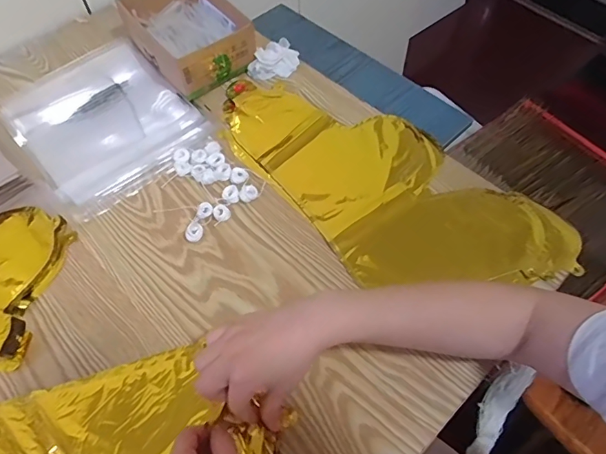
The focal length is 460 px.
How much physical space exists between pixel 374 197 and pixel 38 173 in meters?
0.432

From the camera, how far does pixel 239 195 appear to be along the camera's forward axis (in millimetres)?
556

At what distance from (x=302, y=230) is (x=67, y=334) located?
0.274 metres

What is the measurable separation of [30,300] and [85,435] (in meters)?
0.163

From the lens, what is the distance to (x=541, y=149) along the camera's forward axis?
100.8cm

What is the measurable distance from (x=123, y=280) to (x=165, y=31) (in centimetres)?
38.5

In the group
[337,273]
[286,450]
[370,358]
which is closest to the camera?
[286,450]

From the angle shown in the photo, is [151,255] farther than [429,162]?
No

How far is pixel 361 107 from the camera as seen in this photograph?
25.57 inches

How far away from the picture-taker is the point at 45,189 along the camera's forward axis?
569mm

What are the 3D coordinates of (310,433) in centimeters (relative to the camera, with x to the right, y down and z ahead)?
(0.7, 18.8, 41.7)

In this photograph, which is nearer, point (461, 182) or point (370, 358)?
point (370, 358)

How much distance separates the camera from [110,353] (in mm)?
461

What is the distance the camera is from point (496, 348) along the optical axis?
0.403 metres

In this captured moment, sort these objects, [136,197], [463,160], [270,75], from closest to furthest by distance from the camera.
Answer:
[136,197], [270,75], [463,160]

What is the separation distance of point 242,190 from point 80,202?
19.8 cm

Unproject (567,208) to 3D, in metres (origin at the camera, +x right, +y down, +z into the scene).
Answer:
(0.527, -0.036, 0.913)

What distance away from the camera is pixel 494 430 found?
751 mm

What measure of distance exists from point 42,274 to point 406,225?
417mm

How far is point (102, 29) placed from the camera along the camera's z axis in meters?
0.752

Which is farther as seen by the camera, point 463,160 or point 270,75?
point 463,160

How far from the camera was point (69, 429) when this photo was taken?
41.9 cm

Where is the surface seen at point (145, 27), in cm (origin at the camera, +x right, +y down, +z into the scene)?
(-22.9, -29.1, 66.5)
